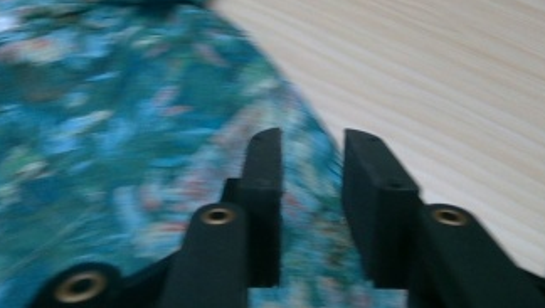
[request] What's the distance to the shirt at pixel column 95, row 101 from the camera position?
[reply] about 20.7 cm
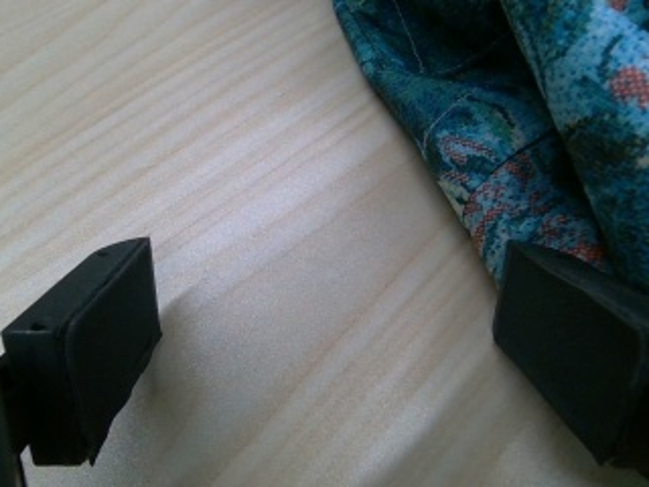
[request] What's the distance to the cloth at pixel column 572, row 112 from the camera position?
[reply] about 7.9 cm
